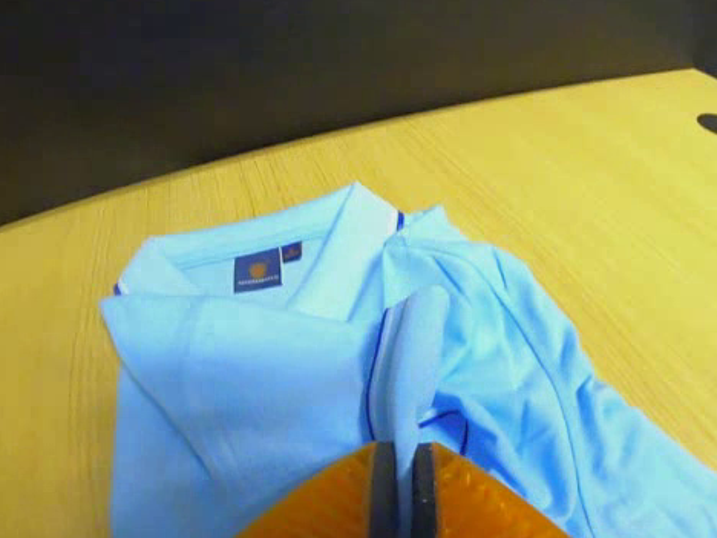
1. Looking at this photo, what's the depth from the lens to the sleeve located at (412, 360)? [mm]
Somewhere near 179 mm.
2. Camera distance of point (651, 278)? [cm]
I'd estimate 22.8 cm.
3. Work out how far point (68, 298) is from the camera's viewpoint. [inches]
10.4 in, roughly.
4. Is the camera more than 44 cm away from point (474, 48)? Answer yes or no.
No
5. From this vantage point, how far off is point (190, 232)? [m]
I'd say 0.290 m.
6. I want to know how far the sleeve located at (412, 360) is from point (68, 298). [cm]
About 21.8 cm.
